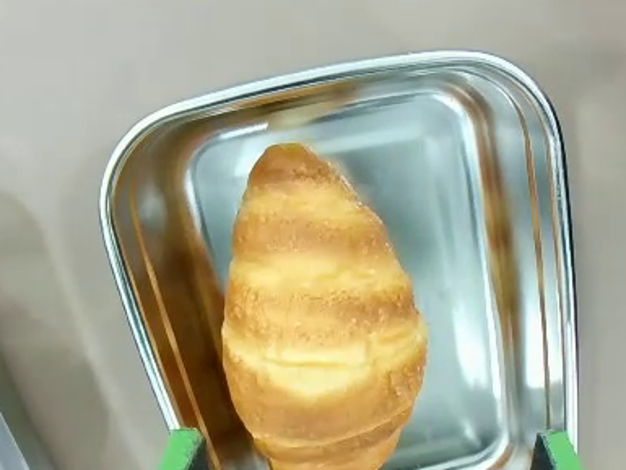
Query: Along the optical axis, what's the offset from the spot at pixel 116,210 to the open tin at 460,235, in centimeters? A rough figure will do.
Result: 5
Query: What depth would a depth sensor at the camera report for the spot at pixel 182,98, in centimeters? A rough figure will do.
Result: 20
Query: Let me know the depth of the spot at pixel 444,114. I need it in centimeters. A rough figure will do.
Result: 20
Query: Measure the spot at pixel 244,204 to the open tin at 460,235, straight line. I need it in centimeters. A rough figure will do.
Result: 8
